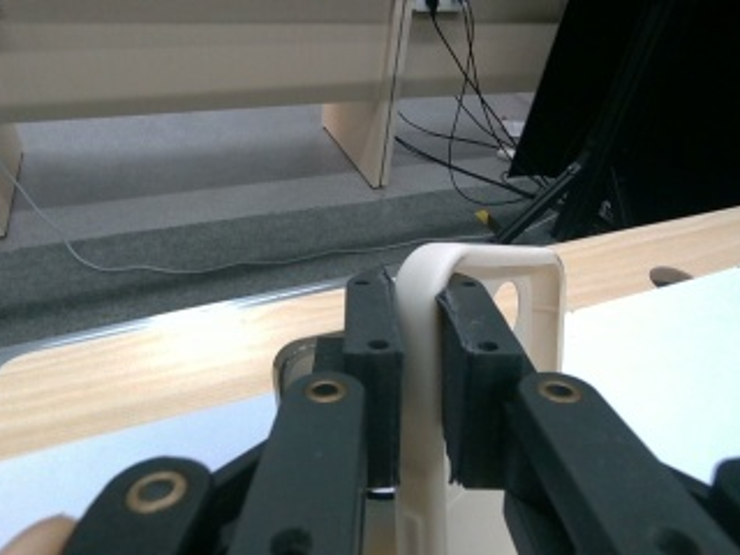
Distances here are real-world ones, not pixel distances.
How long would a straight line from the point at (100, 482) to the point at (204, 419) be?
Answer: 0.06 meters
From where this photo was taken, how far away is the point at (169, 204)?
Answer: 1.65 meters
Where along the depth axis is the point at (465, 239), counting from the camera?
Answer: 1.65 meters
Compared with the point at (204, 419), is the point at (572, 139) farther from the camera?
Answer: yes
